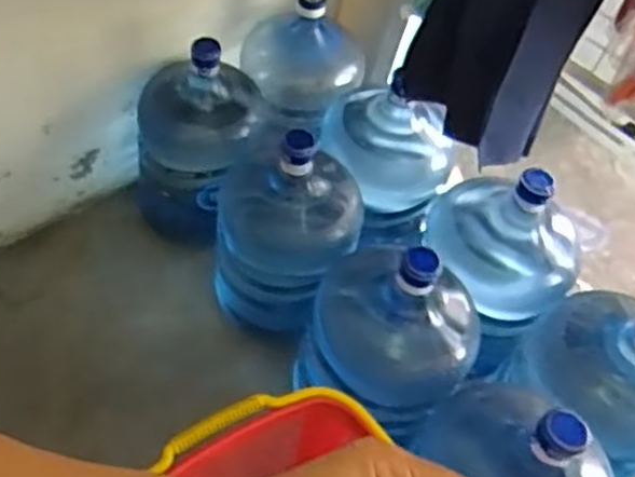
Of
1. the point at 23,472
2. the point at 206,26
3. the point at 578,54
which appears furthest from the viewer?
the point at 206,26

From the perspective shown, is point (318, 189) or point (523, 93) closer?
point (523, 93)

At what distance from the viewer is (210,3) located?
159.4 centimetres

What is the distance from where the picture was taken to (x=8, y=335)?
165.5 centimetres

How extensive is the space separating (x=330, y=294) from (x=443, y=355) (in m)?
0.33

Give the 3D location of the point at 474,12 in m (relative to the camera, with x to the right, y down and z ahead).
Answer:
(0.229, -0.338, 1.124)

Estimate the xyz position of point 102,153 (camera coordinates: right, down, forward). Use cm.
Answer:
(-50.0, -19.5, 166.7)

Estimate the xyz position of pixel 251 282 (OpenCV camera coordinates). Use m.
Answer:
(-0.141, 0.086, 1.547)

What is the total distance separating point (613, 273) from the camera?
190.2 centimetres

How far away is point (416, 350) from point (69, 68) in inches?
31.09

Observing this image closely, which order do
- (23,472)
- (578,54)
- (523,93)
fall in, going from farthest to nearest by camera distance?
(578,54) > (523,93) > (23,472)

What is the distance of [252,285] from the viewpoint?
1.54 m

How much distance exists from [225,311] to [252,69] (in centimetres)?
56.2

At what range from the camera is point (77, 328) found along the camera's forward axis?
1680 millimetres

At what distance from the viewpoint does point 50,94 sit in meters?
1.35

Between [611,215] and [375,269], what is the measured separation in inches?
35.91

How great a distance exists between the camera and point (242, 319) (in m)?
1.62

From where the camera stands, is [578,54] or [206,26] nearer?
[578,54]

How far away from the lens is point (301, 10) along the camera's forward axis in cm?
156.1

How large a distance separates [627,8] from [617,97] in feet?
0.43

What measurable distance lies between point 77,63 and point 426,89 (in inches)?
25.04

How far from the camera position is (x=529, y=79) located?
3.520 feet
